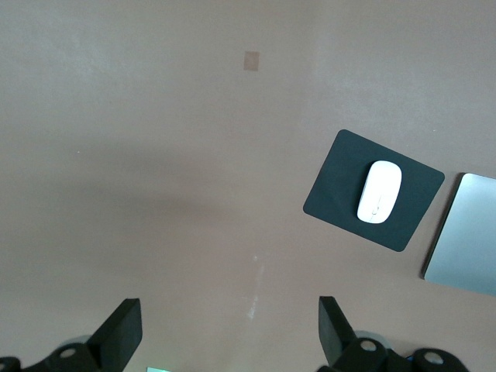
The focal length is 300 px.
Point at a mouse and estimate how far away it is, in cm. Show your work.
Location: (381, 189)
Edge pixels: (371, 222), (389, 162)
Size in the image = √((389 - 371)² + (222 - 162)²) = 63 px
Actual size ≈ 10.9 cm
Depth = focal length × actual size / size in the image = 300 × 10.9 / 63 = 51.9 cm
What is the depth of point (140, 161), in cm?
53.9
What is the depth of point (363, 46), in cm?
48.4
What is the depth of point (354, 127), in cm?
51.3
